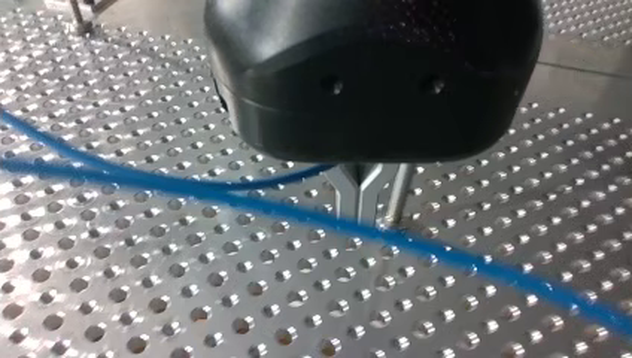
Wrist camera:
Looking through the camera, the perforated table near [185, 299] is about 21.2 cm away.
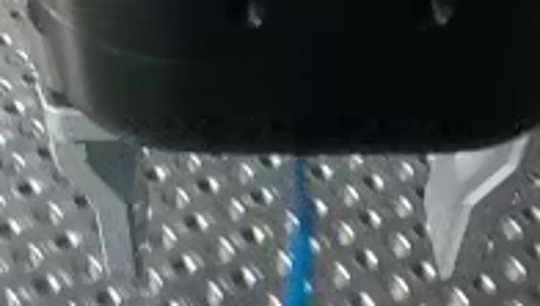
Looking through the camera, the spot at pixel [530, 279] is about 29.4 cm away.
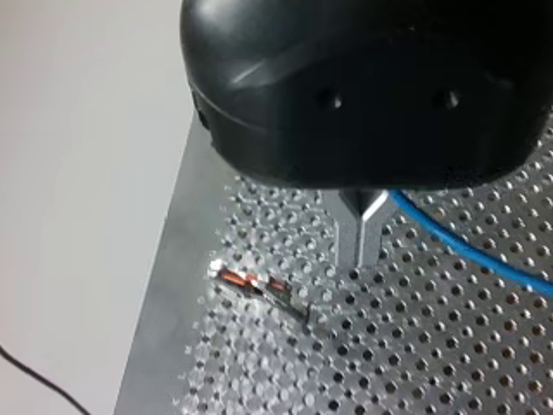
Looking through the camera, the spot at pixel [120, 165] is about 106.4 cm away.
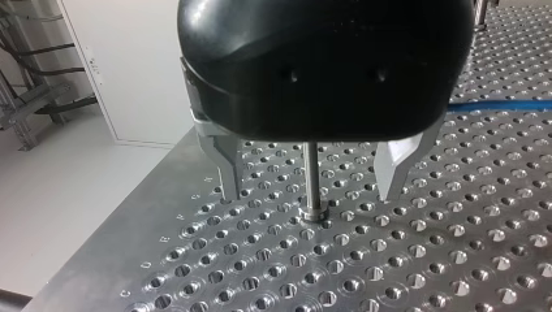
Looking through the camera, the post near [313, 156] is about 21.9 cm away.
